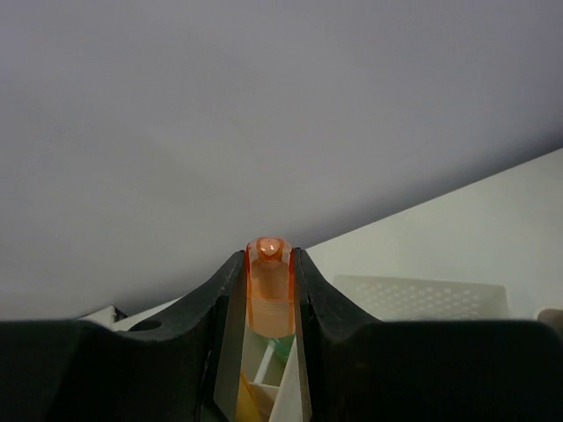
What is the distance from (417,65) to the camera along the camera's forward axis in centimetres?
32.4

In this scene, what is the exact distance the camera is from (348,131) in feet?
1.18

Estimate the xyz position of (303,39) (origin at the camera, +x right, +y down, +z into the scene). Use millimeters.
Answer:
(18, -148, 293)

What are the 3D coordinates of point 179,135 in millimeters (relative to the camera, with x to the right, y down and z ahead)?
(-100, -75, 334)

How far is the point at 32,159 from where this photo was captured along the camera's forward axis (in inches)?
12.86

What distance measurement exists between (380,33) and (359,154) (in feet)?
0.40

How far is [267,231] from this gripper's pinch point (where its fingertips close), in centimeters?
29.1

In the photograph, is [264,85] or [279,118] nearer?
[264,85]

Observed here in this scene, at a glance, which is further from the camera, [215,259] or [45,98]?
[215,259]

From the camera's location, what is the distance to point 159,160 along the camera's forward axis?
1.144 ft

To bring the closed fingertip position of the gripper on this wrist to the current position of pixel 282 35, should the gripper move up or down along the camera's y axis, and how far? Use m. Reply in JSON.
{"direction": "up", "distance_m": 0.168}

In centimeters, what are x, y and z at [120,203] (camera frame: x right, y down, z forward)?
(-17.7, -1.1, 37.7)

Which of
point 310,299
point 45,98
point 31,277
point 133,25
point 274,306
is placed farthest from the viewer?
point 31,277

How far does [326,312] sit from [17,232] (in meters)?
0.43

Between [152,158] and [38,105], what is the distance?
102 mm

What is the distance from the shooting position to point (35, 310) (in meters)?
0.48

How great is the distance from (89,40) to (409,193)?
14.45 inches

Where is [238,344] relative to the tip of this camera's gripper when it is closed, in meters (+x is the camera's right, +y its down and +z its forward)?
(-0.010, 0.025, -0.031)

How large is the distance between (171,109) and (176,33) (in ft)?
0.21

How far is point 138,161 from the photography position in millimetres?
346

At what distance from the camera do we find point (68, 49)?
27.0 cm

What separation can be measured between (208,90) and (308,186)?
6.10 inches

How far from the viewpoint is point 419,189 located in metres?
0.43

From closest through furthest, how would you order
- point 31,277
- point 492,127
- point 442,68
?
point 442,68
point 492,127
point 31,277

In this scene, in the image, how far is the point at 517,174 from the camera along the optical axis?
1.318 feet

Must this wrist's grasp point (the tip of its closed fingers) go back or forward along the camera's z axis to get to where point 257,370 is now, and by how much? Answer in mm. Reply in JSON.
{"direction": "forward", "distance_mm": 66}

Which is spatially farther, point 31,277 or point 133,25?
point 31,277
